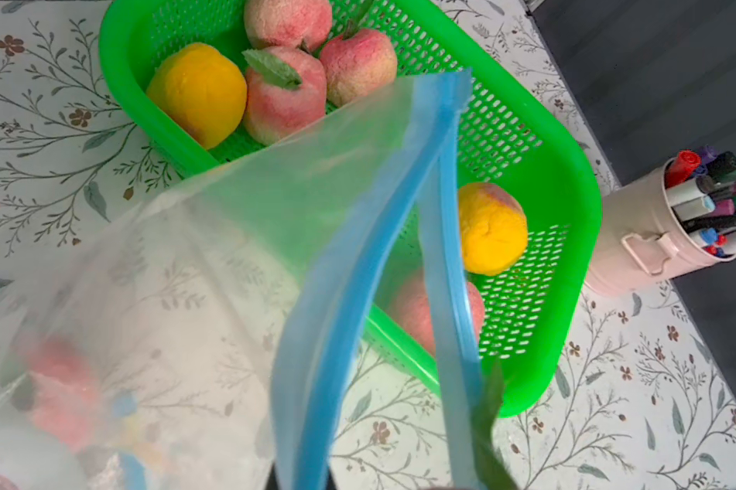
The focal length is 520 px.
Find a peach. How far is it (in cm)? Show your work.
Location: (287, 7)
Edge pixels: (245, 7), (331, 14)
Span in the image = √((331 − 245)² + (14 − 7)²) = 86 px
Real span ≈ 7.2 cm
Distance = focal length × real span ÷ span in the image = 520 × 7.2 ÷ 86 = 43.5 cm
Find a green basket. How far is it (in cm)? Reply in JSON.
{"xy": [179, 7], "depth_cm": 37.7}
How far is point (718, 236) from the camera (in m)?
0.440
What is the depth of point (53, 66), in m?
0.408
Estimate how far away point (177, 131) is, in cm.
31.7
